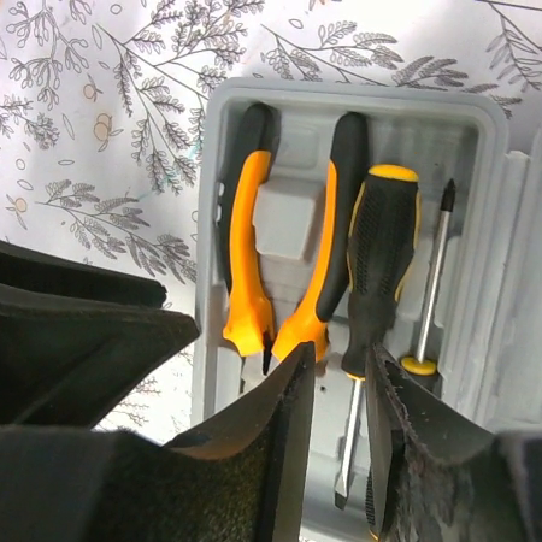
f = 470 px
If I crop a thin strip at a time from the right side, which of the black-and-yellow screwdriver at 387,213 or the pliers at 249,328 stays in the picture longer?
The pliers
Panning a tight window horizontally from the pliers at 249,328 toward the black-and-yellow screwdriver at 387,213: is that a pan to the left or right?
Right
